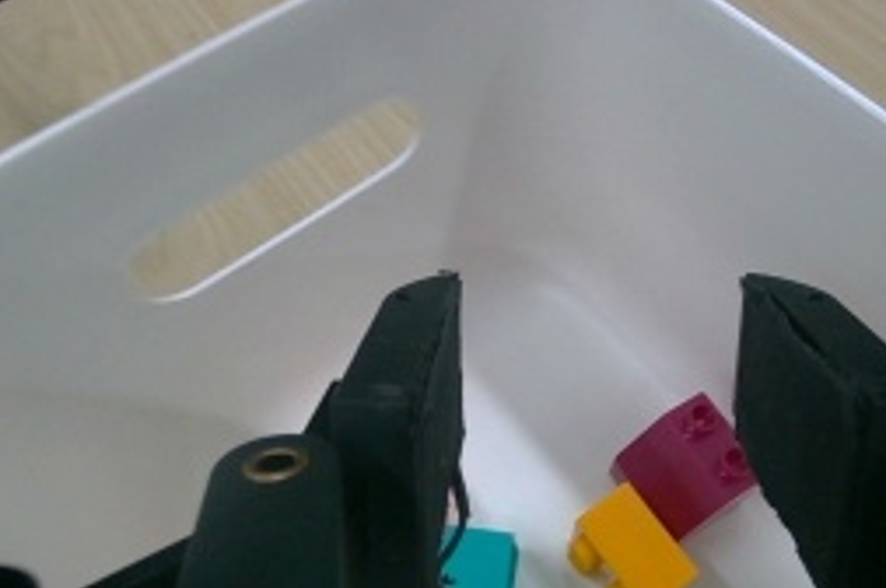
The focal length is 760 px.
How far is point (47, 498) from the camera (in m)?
0.170
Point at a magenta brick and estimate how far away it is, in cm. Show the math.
Location: (688, 463)
Edges: (653, 427), (722, 510)
Apparent size = √((722 − 653)² + (510 − 427)²) = 108 px
True size ≈ 3.1 cm
Distance from the camera = focal length × true size ÷ apparent size = 760 × 3.1 ÷ 108 = 21.8 cm
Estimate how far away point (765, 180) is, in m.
0.175
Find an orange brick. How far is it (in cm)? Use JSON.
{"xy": [635, 554], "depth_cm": 20.7}
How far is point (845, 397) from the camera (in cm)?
7.2
